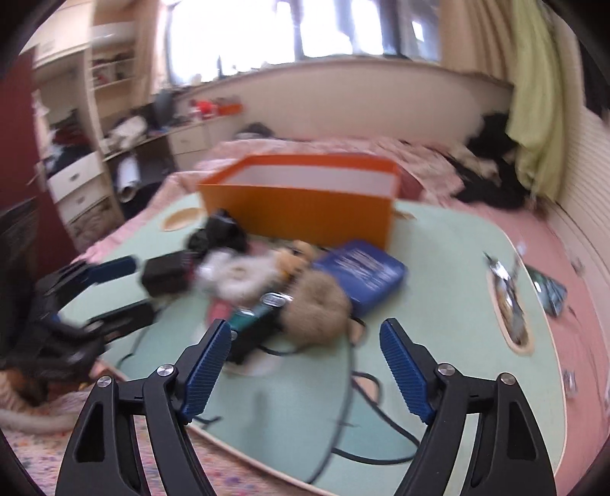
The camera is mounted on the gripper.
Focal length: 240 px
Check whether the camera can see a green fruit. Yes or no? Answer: No
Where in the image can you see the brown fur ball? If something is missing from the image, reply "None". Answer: <317, 301>
